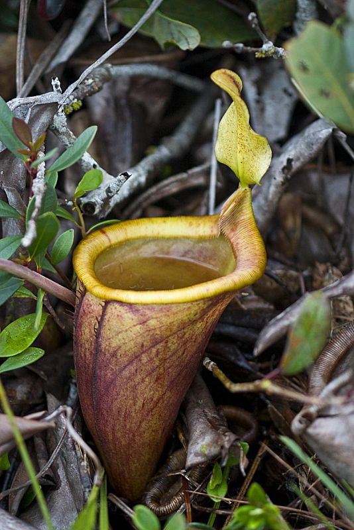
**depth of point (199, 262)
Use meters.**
Roughly 0.383 meters.

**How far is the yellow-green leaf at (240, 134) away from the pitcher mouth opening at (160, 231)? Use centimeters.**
About 6.2 centimeters.

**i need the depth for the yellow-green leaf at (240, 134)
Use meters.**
Approximately 0.347 meters.

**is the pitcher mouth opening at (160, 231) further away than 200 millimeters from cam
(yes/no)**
Yes

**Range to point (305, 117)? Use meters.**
Roughly 0.485 meters.

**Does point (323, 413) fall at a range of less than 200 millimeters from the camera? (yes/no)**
No

